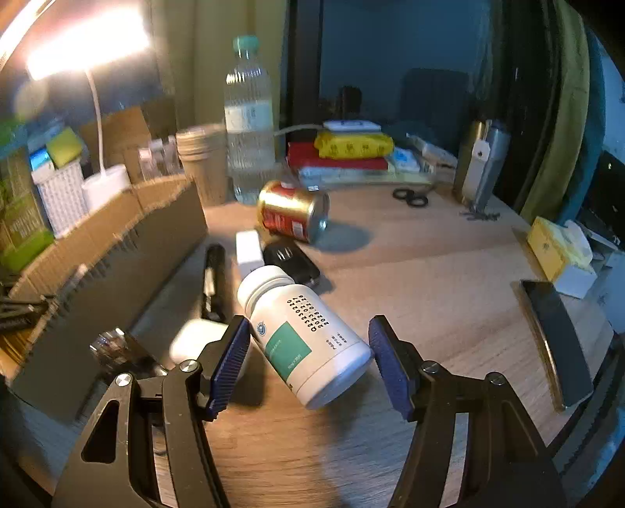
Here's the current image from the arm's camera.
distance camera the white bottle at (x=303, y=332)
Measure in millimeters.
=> 99 mm
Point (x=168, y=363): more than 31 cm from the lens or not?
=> No
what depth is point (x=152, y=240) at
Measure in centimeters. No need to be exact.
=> 17 cm
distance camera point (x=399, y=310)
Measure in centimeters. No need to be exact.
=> 19 cm
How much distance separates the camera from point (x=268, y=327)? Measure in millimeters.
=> 107 mm
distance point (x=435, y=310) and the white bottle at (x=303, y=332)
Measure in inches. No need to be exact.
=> 6 in
